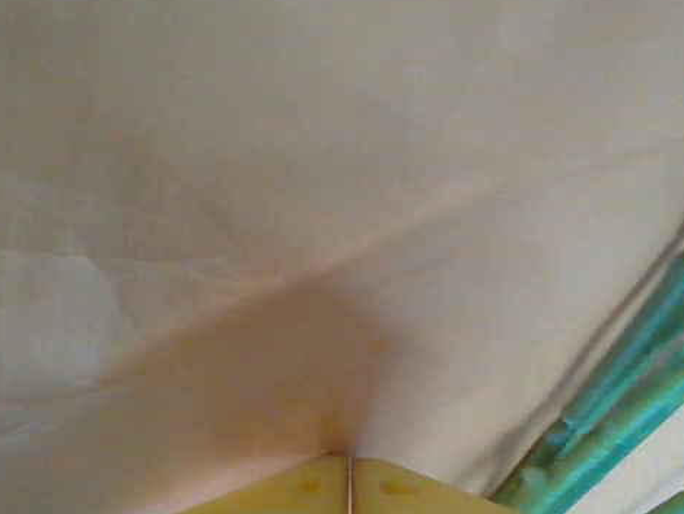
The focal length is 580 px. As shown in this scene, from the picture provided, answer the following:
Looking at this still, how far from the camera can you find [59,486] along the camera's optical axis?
0.074 m

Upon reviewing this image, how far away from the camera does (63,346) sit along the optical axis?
0.062 m

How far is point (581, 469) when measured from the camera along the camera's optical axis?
129mm

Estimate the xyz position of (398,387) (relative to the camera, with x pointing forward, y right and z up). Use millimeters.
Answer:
(89, 9, -20)

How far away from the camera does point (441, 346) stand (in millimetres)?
87

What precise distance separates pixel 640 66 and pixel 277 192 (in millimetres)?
47

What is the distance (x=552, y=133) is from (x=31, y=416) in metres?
0.070

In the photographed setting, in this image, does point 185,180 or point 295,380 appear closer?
point 185,180

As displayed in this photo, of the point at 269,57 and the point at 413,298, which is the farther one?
the point at 413,298

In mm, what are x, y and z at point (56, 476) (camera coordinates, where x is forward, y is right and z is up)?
(73, -37, -28)

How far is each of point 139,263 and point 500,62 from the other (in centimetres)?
4.4

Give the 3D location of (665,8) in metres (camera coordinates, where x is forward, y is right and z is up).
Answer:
(0.066, 0.037, 0.029)

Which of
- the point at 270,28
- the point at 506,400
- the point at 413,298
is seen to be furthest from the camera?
the point at 506,400

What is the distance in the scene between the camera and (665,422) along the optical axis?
142 millimetres

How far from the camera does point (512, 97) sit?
0.213 feet

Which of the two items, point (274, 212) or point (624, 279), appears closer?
point (274, 212)

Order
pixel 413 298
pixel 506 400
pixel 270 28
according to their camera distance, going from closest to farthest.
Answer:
pixel 270 28 → pixel 413 298 → pixel 506 400

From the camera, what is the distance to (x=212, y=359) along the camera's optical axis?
0.071 m

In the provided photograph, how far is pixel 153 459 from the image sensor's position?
0.077 m

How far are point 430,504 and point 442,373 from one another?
2.3 cm

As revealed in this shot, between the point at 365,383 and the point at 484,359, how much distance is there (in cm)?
2.2

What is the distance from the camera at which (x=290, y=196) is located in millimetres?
62

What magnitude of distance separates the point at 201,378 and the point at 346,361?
0.066 feet
